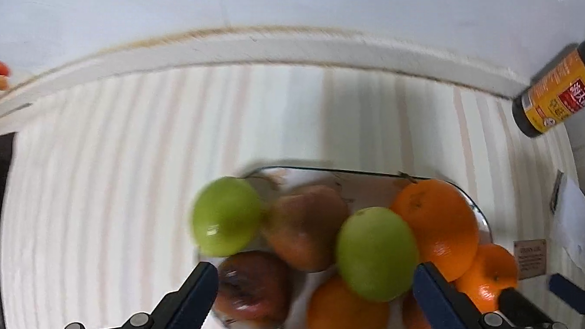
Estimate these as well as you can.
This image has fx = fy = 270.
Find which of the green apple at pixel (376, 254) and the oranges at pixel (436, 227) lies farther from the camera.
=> The oranges
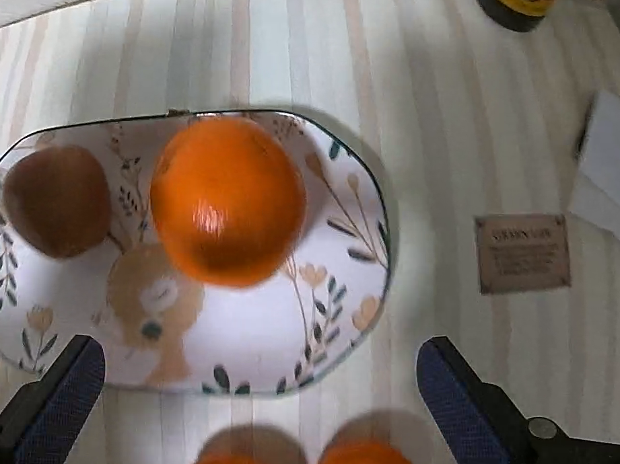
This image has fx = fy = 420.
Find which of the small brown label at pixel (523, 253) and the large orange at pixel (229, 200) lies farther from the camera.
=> The small brown label
